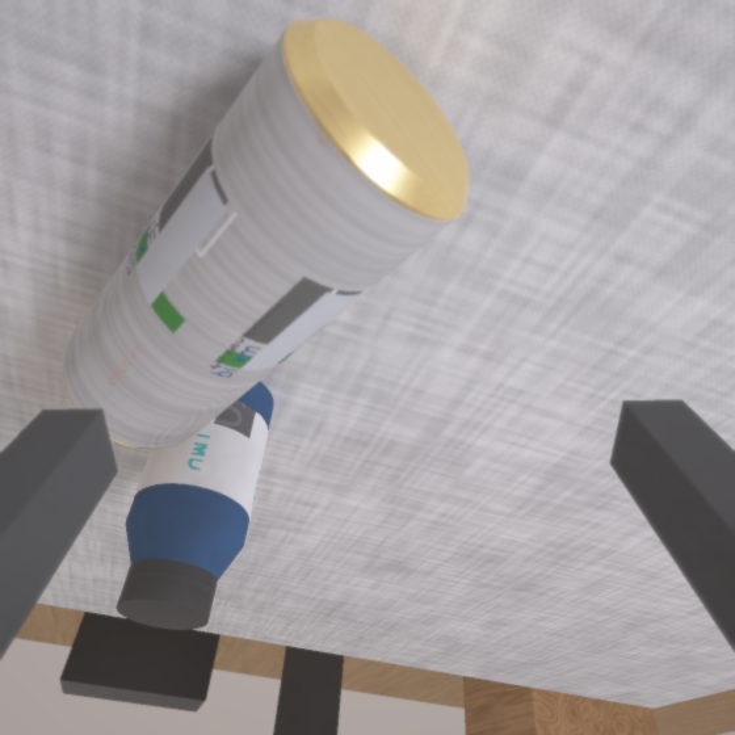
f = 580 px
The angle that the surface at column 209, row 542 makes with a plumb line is 25°.
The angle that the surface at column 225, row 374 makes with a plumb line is 71°.
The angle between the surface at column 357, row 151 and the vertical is 43°.
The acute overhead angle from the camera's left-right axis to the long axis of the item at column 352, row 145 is 49°.
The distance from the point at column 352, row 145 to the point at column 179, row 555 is 0.145 m.
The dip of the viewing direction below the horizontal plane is 41°.
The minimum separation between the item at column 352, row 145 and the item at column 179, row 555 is 0.004 m.
